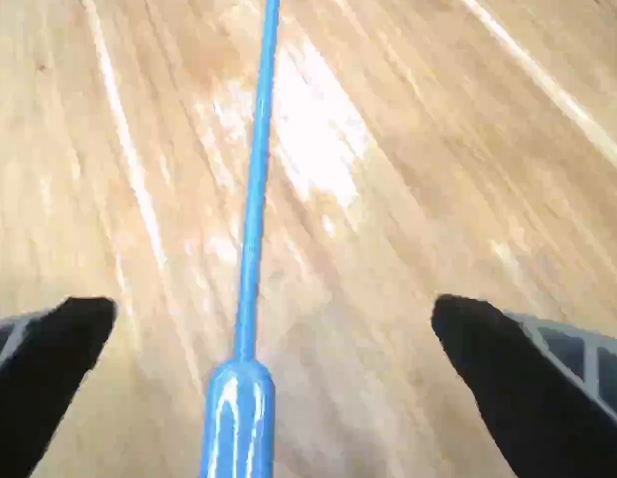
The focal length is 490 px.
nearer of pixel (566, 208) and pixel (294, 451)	Pixel (294, 451).
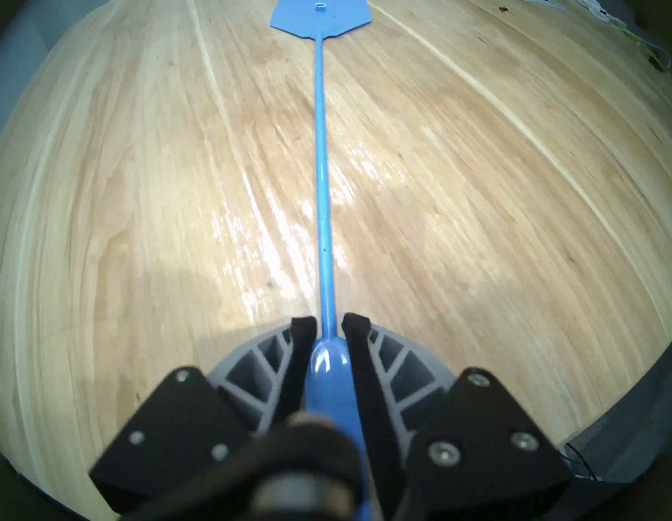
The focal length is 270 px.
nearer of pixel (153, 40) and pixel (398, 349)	Pixel (398, 349).
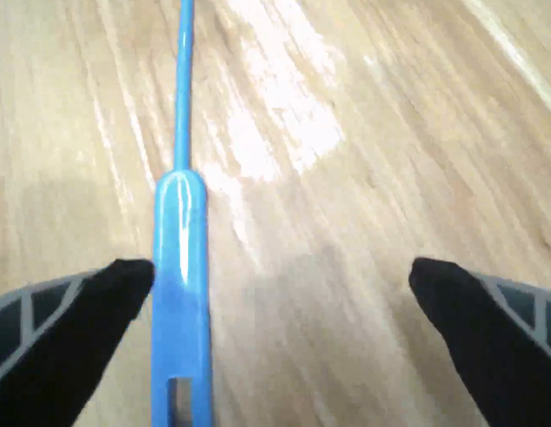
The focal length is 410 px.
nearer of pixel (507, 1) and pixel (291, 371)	Pixel (291, 371).
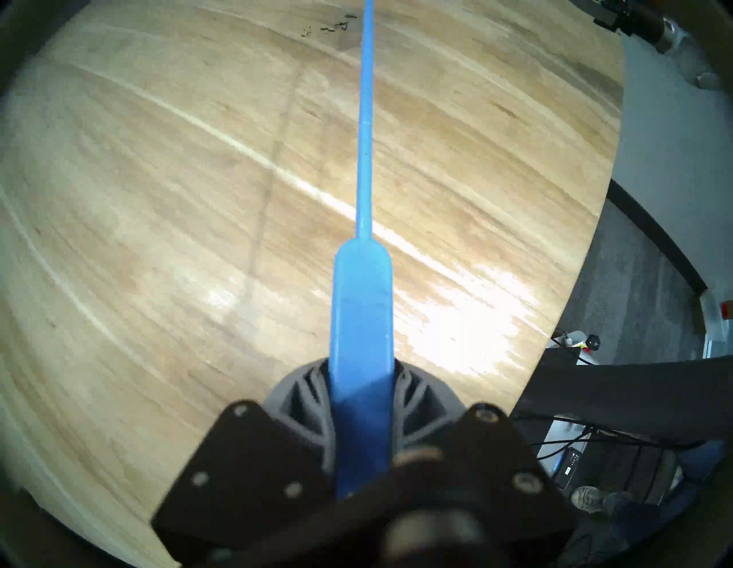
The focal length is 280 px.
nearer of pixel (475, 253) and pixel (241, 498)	Pixel (241, 498).
